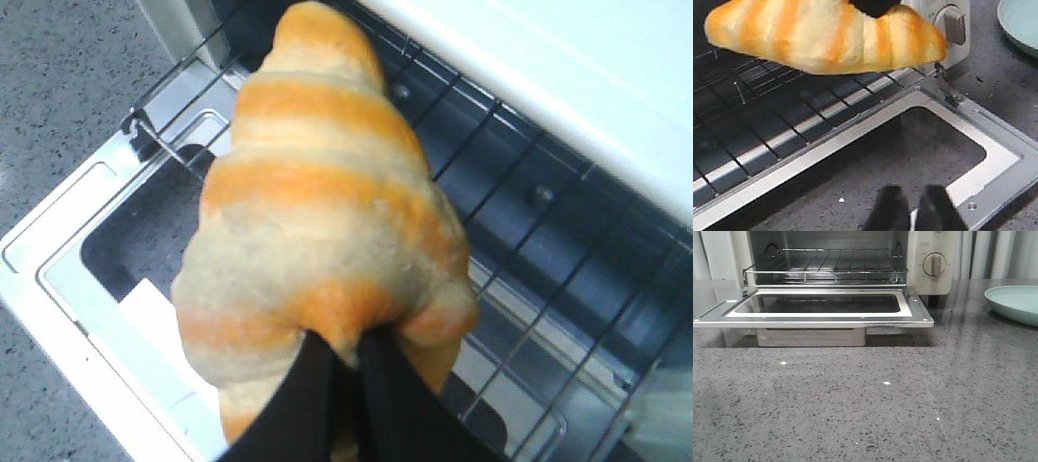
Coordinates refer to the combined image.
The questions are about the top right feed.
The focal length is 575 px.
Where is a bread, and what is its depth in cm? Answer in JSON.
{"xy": [824, 23], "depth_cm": 36.6}
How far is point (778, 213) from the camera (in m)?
0.450
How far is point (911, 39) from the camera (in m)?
0.378
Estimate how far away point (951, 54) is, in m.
0.552
